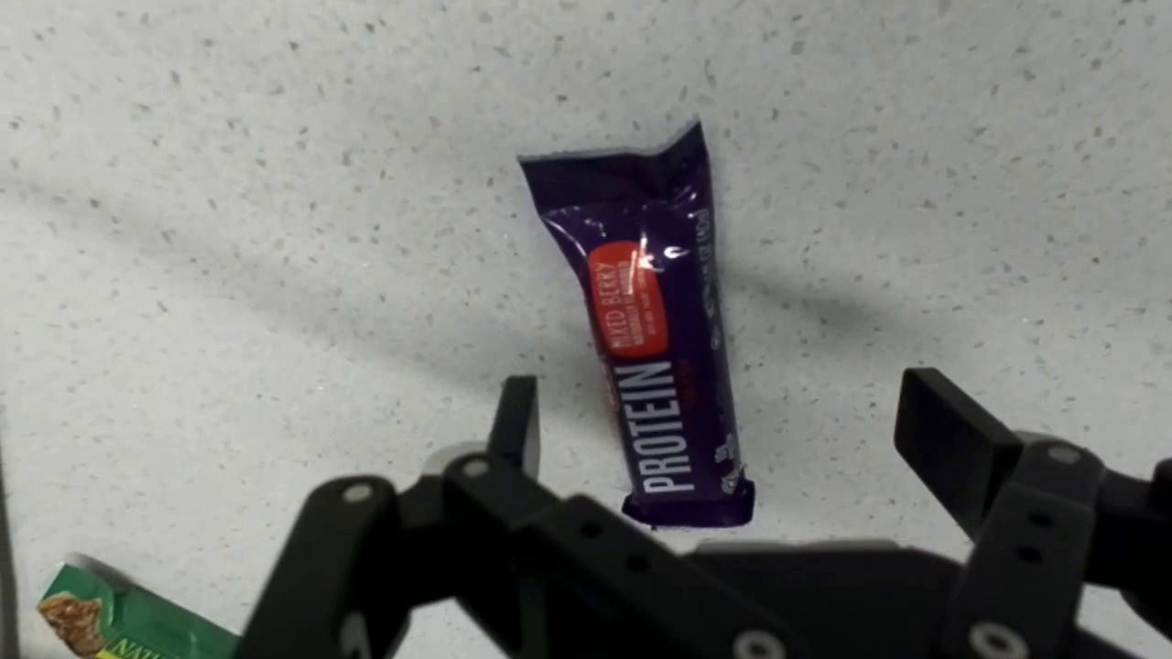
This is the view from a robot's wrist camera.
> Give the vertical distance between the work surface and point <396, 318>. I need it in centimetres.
0.0 centimeters
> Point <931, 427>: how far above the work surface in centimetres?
6.6 centimeters
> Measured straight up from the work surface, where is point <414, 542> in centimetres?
10.9 centimeters
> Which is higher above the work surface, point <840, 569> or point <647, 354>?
point <840, 569>
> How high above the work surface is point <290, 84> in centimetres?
0.0 centimeters
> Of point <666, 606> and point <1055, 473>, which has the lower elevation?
point <1055, 473>
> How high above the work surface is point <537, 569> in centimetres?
12.1 centimeters
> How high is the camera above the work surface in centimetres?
17.8 centimeters
